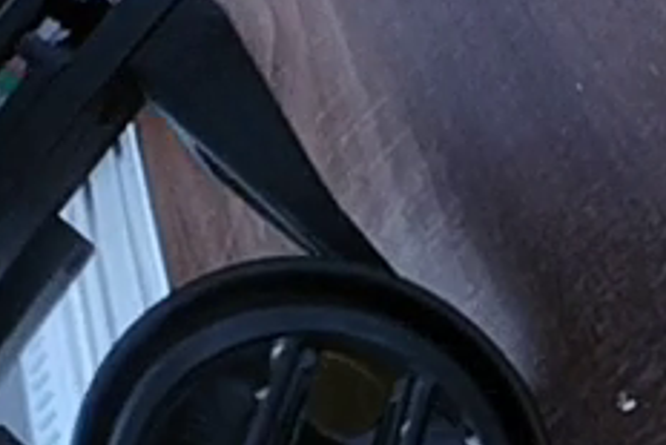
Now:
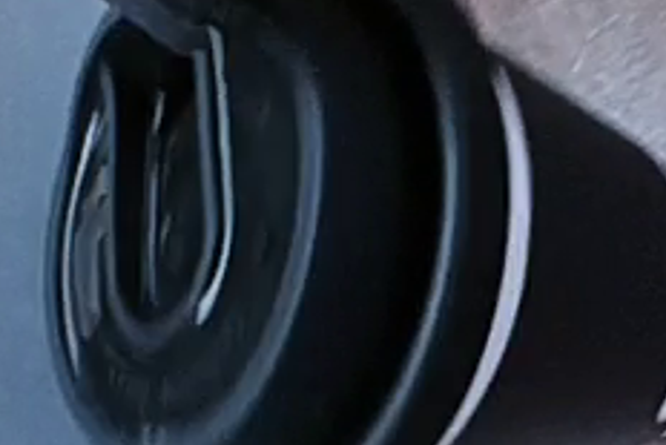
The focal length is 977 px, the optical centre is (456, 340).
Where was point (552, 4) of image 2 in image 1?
hidden
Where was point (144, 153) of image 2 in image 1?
moved
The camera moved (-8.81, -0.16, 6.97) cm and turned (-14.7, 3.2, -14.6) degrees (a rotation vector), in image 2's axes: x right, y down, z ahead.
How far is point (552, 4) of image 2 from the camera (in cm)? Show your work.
Match in image 1: hidden, so can't triangulate
Depth by eye: about 24.1 cm
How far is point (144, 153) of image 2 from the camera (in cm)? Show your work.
Match in image 1: it moved, so can't triangulate
Depth by eye: about 12.8 cm
